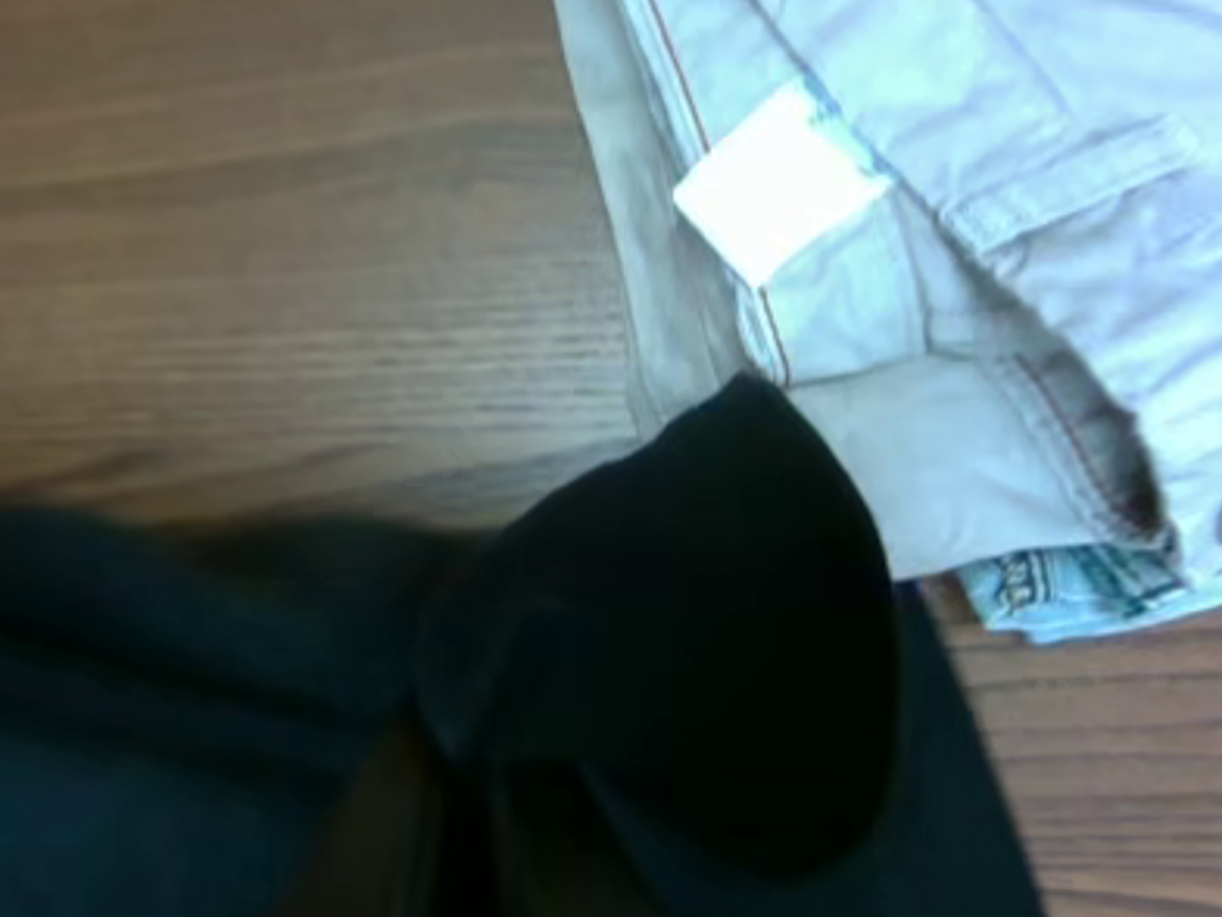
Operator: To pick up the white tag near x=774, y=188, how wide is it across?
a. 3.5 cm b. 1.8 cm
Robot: a
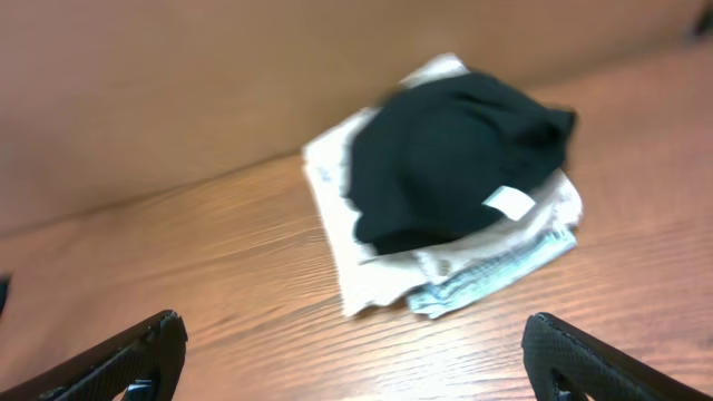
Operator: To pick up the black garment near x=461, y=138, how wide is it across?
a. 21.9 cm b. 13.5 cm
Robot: a
